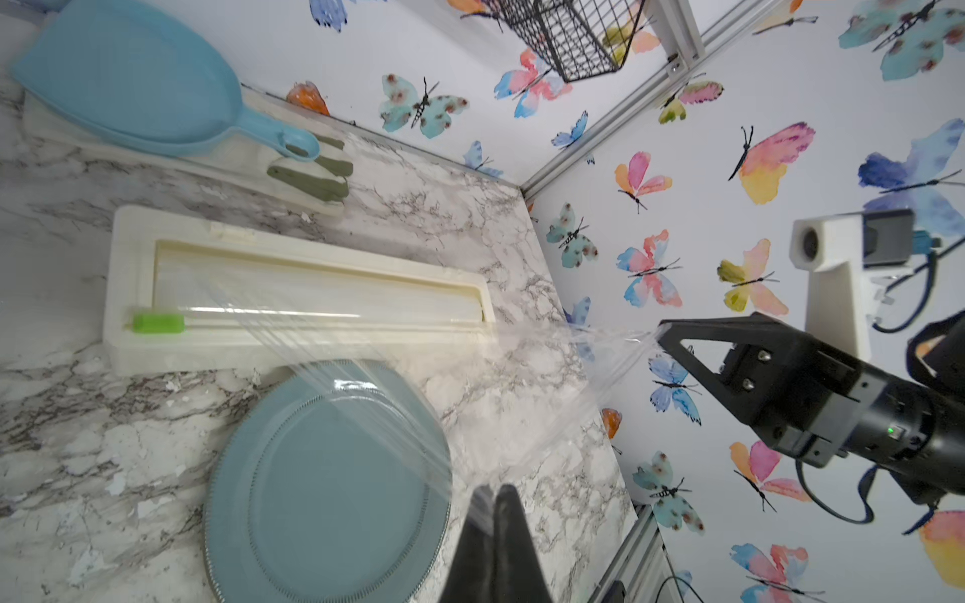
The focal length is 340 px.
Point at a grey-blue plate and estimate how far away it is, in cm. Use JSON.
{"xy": [326, 522], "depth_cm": 30.6}
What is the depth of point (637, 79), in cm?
65.9
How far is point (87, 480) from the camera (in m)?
0.219
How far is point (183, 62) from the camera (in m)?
0.328
